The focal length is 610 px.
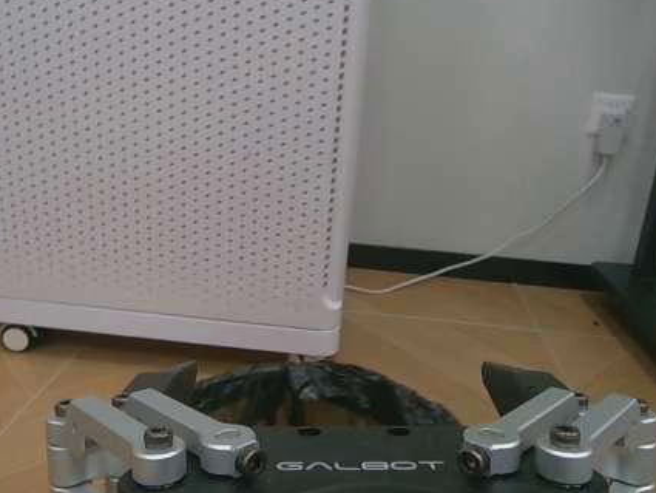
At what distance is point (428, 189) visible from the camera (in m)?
1.359

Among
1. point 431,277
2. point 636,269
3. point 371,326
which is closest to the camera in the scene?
point 371,326

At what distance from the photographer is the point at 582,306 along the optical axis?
131.0 cm

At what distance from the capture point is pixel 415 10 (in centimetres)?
123.7

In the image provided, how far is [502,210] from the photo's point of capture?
4.464ft

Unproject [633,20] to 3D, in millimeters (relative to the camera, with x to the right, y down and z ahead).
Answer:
(608, -450, 1215)

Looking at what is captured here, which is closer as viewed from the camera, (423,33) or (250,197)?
(250,197)

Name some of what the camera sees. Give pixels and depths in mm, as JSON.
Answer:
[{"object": "appliance", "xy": [147, 87], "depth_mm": 809}]

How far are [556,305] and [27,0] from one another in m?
1.124

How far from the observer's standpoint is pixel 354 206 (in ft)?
4.488

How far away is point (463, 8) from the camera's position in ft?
4.035

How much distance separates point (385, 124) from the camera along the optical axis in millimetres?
1320

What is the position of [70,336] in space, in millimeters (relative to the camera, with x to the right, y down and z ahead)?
(-441, 153, 1025)

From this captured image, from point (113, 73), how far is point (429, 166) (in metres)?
0.744

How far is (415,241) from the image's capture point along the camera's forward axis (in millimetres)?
1401

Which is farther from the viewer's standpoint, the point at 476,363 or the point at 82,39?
the point at 476,363

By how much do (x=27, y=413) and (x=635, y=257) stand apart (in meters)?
1.150

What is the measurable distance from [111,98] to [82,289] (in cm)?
29.4
